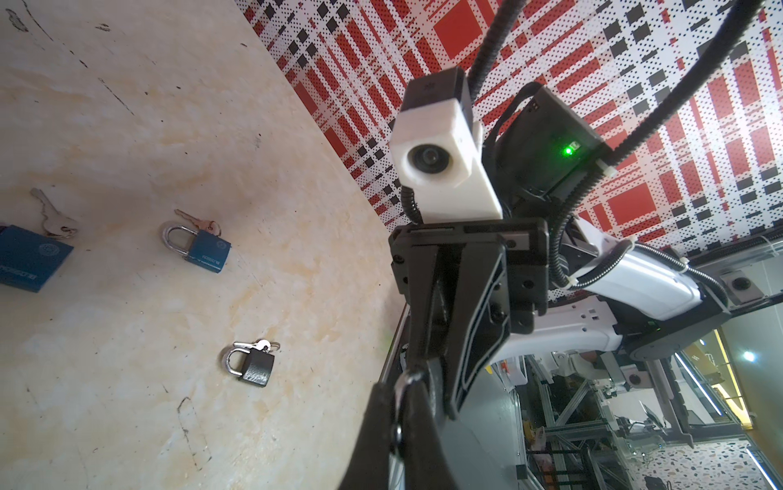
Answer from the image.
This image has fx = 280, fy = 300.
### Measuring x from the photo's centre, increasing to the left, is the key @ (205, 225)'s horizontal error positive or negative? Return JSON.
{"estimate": "positive"}

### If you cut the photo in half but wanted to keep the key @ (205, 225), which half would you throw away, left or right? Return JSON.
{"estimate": "right"}

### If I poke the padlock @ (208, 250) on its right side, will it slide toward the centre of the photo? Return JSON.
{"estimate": "no"}

